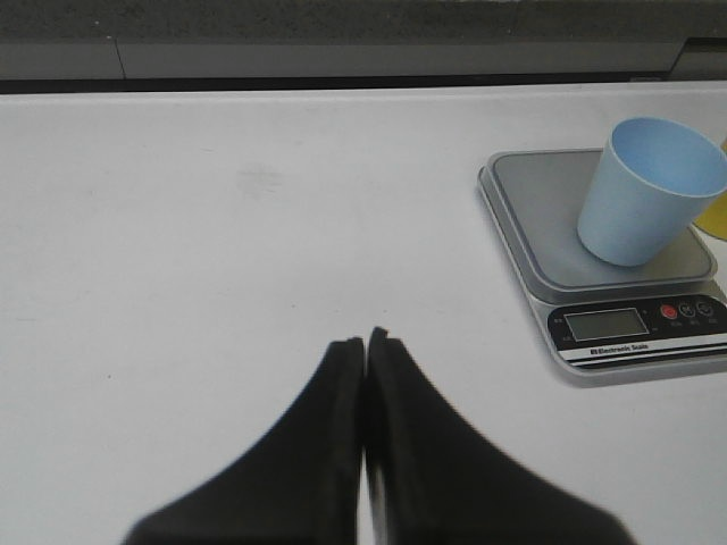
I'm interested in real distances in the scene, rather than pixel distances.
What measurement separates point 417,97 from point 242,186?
8.68 inches

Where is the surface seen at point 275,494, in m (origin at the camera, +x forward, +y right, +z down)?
(0.063, -0.010, 0.028)

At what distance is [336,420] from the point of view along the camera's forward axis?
8.5cm

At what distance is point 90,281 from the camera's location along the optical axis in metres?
0.399

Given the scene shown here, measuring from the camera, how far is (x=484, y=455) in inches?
2.90

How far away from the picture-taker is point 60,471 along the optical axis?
1.032 ft

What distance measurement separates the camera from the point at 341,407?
0.299 ft

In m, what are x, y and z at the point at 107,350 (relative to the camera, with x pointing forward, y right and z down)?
(0.365, -0.167, 0.067)

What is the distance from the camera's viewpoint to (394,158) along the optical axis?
20.36 inches

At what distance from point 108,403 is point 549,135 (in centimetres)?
45.4

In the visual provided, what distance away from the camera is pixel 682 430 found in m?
0.361

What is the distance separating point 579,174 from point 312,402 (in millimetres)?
425

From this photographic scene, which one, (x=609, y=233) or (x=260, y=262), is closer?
(x=609, y=233)

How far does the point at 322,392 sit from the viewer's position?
97 mm

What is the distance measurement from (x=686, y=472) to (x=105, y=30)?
559 mm

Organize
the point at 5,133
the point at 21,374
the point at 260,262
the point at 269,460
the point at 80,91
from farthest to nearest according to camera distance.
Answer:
1. the point at 80,91
2. the point at 5,133
3. the point at 260,262
4. the point at 21,374
5. the point at 269,460

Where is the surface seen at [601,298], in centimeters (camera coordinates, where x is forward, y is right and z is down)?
(39.5, 16.7, 3.6)

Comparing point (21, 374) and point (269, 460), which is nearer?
point (269, 460)

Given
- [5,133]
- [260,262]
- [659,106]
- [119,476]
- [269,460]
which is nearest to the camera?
[269,460]

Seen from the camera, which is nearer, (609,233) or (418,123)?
(609,233)

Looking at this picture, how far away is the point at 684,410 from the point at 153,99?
0.515 metres

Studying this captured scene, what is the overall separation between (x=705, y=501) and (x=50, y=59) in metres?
0.616

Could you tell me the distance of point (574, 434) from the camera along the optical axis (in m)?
0.353
